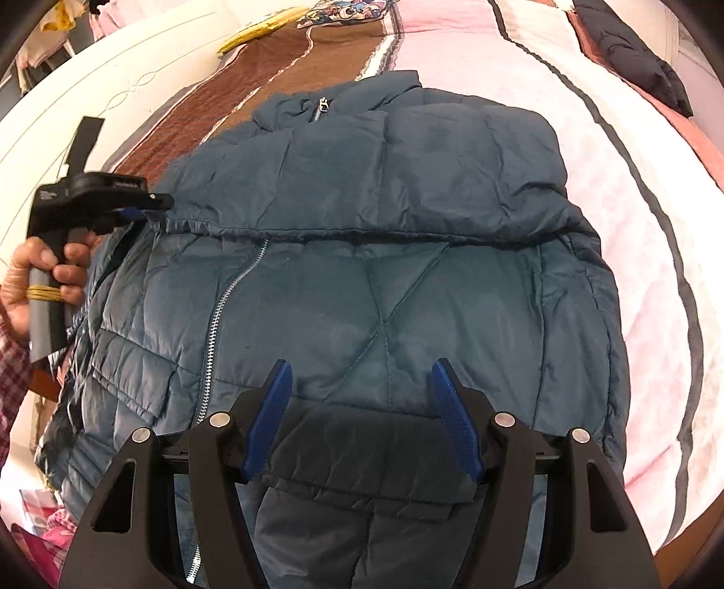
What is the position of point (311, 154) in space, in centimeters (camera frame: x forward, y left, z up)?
(22.1, 4.2, 12.7)

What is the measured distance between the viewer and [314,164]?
216 millimetres

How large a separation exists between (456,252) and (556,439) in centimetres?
13.0

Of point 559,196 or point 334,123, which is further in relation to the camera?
point 334,123

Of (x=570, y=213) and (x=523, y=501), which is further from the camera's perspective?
(x=570, y=213)

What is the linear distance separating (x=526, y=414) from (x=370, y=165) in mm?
199

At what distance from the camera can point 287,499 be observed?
0.421 feet

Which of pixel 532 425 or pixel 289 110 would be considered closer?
pixel 532 425

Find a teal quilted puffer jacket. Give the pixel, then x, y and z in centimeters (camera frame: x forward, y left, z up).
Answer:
(385, 281), at (17.1, -1.6, 1.1)

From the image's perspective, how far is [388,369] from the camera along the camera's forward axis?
0.477 ft

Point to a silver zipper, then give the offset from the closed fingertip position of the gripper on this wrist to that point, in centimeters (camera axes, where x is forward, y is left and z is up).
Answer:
(217, 312), offset (5.9, 10.6, 2.7)

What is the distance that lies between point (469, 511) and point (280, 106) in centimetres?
46.8

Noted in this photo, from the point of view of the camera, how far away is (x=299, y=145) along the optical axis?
0.757ft

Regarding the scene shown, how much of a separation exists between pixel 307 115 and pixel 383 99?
0.332ft

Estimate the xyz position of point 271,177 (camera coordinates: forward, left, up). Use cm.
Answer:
(22.5, 7.9, 10.8)

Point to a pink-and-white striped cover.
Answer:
(610, 135)

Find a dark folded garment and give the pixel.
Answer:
(634, 49)

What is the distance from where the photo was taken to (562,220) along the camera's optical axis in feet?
0.471

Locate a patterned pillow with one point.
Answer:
(343,11)

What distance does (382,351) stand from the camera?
5.93 inches

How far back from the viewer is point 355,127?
0.741ft

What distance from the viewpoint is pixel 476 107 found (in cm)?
23.9
